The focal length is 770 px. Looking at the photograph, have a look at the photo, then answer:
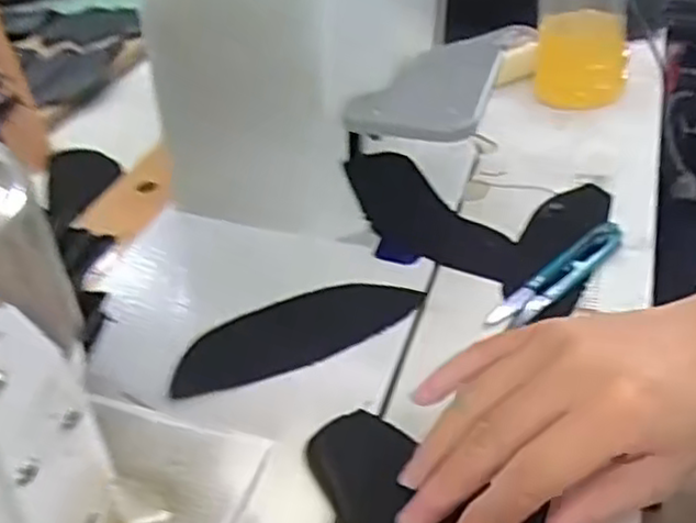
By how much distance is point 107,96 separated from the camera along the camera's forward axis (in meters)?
0.708

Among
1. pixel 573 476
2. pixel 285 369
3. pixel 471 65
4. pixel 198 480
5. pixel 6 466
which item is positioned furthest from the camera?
pixel 471 65

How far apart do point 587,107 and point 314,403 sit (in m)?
0.355

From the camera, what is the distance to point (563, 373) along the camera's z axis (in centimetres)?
27.7

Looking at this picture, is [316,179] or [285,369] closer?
[285,369]

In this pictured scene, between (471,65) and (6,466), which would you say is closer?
(6,466)

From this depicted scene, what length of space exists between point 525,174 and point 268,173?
0.579 ft

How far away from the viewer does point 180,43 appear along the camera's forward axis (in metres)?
0.409

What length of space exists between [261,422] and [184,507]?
0.055 m

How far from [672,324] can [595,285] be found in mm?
118

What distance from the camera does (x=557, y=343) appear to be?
28.6cm

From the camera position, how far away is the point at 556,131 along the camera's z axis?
1.845 feet

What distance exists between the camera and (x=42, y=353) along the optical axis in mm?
204

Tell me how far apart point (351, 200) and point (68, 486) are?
0.261 m

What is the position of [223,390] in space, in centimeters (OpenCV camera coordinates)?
(-6.0, 6.3, 37.1)

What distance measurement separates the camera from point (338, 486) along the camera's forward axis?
0.326 m

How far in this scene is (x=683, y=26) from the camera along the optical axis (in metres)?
0.768

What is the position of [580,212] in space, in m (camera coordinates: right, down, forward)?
(0.142, -0.030, 0.464)

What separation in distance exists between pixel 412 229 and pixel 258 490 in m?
0.200

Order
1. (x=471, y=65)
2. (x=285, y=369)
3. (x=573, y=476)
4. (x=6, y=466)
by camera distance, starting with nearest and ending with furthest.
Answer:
(x=6, y=466) → (x=573, y=476) → (x=285, y=369) → (x=471, y=65)

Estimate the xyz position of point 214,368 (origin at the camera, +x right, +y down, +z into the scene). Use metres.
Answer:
(-0.067, 0.054, 0.383)

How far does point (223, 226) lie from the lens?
18.74 inches

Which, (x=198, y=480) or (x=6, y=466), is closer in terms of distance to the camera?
(x=6, y=466)
